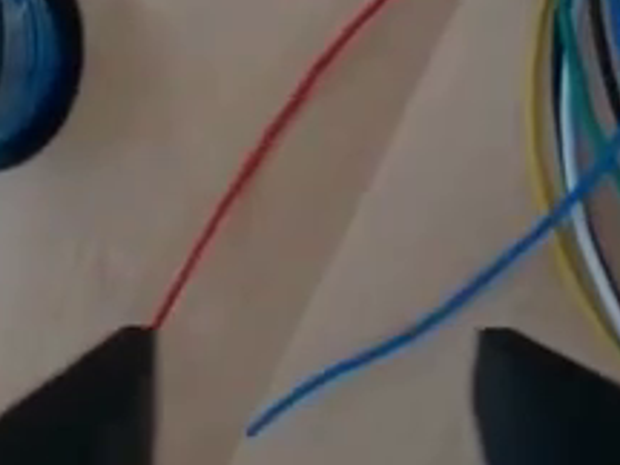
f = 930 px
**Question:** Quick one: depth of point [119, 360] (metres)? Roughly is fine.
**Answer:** 0.09 metres

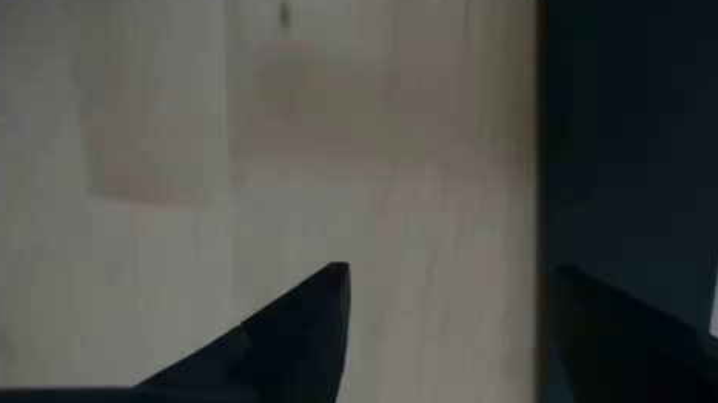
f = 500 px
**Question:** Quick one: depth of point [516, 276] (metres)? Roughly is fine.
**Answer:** 0.16 metres

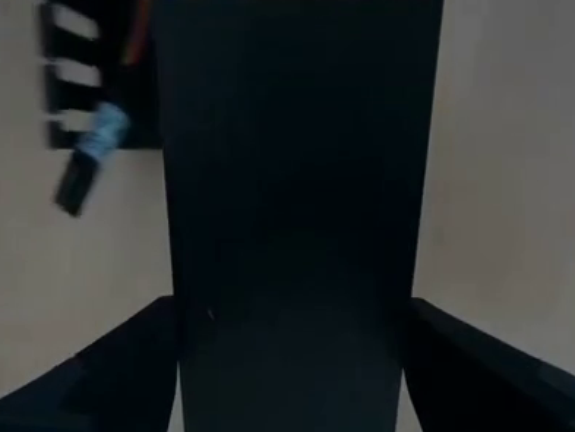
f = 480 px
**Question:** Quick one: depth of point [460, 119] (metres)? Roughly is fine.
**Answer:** 0.16 metres

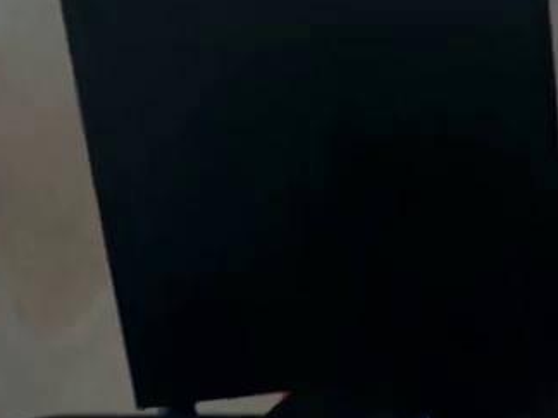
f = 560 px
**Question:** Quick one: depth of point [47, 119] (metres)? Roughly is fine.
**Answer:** 0.12 metres

